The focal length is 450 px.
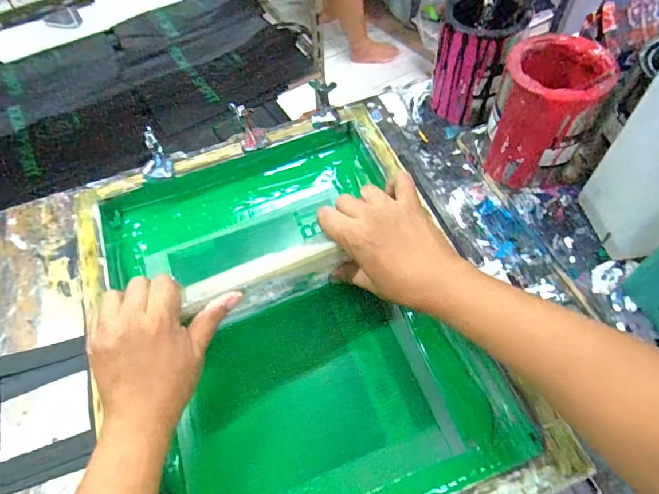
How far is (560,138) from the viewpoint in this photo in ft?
1.605

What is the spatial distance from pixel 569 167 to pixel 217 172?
45.1cm

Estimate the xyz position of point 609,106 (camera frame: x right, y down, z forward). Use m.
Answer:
(0.334, -0.168, 0.534)

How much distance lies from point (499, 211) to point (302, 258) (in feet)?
0.919

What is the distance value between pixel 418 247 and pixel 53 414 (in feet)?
1.377

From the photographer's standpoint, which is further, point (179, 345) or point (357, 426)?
point (357, 426)

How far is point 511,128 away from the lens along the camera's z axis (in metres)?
0.506

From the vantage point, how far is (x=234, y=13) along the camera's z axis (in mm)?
1517

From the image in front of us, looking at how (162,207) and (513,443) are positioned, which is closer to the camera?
(513,443)

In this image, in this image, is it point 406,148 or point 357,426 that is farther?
point 406,148

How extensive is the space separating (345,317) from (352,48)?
1.847 metres

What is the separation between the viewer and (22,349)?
51.9 cm

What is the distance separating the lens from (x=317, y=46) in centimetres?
136.8

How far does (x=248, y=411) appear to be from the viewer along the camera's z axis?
0.461m

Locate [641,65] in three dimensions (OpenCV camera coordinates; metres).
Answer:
(0.341, -0.199, 0.490)

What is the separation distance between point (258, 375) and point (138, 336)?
0.509ft

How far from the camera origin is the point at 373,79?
6.686ft

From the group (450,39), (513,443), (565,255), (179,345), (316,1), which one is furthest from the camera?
(316,1)

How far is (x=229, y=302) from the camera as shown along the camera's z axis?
1.335 feet

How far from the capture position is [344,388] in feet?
1.530

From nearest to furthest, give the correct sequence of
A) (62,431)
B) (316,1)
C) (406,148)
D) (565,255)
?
1. (62,431)
2. (565,255)
3. (406,148)
4. (316,1)

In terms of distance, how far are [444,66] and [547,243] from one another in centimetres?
27.1

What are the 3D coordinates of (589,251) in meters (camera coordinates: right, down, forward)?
(0.297, 0.006, 0.510)
